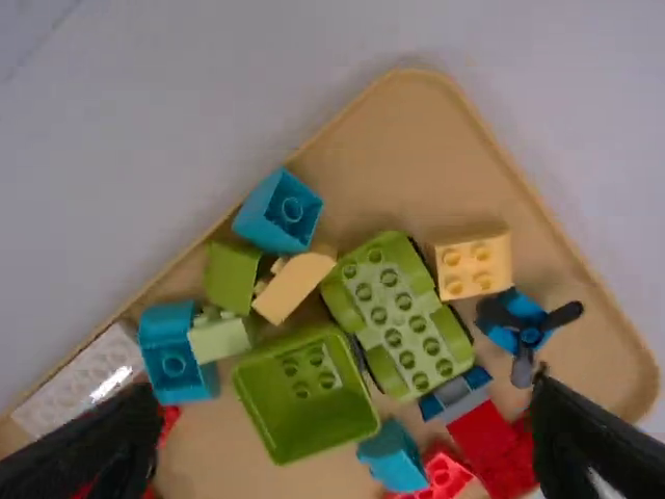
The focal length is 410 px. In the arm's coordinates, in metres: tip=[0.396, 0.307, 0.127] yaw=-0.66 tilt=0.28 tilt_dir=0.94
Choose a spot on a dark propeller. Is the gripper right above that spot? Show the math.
Dark propeller: at (529, 333)
Spot straight below the gripper: (345, 276)
Error right in the image ~ 0.103 m
Error up in the image ~ -0.034 m
Image right, in the arm's axes = (cos(yaw), sin(yaw)) = (cos(-0.66), sin(-0.66)) = (0.790, -0.613)
Image up, in the arm's axes = (-sin(yaw), cos(yaw)) = (0.613, 0.790)
Move = error right * image right + error up * image up = 0.103 * (0.790, -0.613) + (-0.034) * (0.613, 0.790) = (0.061, -0.090) m
New position = tip + move = (0.396, 0.307) + (0.061, -0.090) = (0.457, 0.217) m
Distance to move = sqrt(0.061**2 + (-0.090)**2) = 0.109 m
Lined up (within 0.02 m)? 0.109 >= 0.02, so no
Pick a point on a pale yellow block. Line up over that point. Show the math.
Pale yellow block: at (473, 265)
Spot straight below the gripper: (345, 276)
Error right in the image ~ 0.070 m
Error up in the image ~ 0.004 m
Image right, in the arm's axes = (cos(yaw), sin(yaw)) = (cos(-0.66), sin(-0.66)) = (0.790, -0.613)
Image up, in the arm's axes = (-sin(yaw), cos(yaw)) = (0.613, 0.790)
Move = error right * image right + error up * image up = 0.070 * (0.790, -0.613) + 0.004 * (0.613, 0.790) = (0.058, -0.040) m
New position = tip + move = (0.396, 0.307) + (0.058, -0.040) = (0.454, 0.267) m
Distance to move = sqrt(0.058**2 + (-0.040)**2) = 0.070 m
Lined up before moving (within 0.02 m)? 0.070 >= 0.02, so no
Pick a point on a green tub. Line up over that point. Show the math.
Green tub: at (302, 395)
Spot straight below the gripper: (345, 276)
Error right in the image ~ -0.024 m
Error up in the image ~ -0.068 m
Image right, in the arm's axes = (cos(yaw), sin(yaw)) = (cos(-0.66), sin(-0.66)) = (0.790, -0.613)
Image up, in the arm's axes = (-sin(yaw), cos(yaw)) = (0.613, 0.790)
Move = error right * image right + error up * image up = -0.024 * (0.790, -0.613) + (-0.068) * (0.613, 0.790) = (-0.061, -0.039) m
New position = tip + move = (0.396, 0.307) + (-0.061, -0.039) = (0.335, 0.268) m
Distance to move = sqrt((-0.061)**2 + (-0.039)**2) = 0.072 m
Lined up before moving (within 0.02 m)? 0.072 >= 0.02, so no
